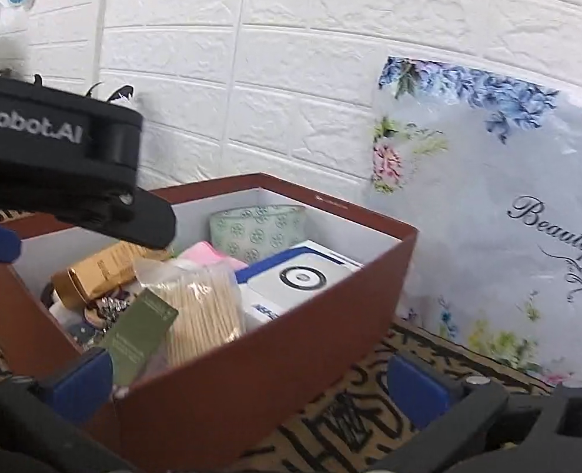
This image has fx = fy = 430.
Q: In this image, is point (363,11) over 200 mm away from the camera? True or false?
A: true
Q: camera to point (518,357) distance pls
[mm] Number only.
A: 384
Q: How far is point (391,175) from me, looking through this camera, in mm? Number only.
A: 423
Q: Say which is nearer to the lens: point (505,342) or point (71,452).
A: point (71,452)
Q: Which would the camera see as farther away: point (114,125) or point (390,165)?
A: point (390,165)
